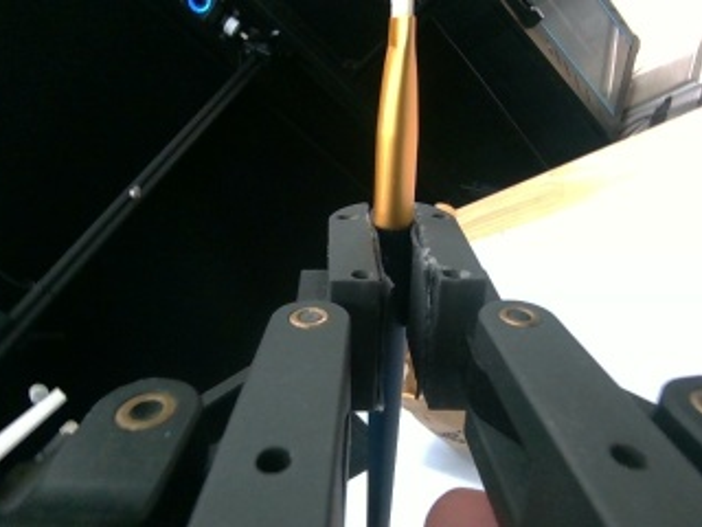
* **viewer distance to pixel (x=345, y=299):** 82 millimeters.
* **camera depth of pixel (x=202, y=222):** 1202 millimeters.
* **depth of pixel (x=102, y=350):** 1066 millimeters.
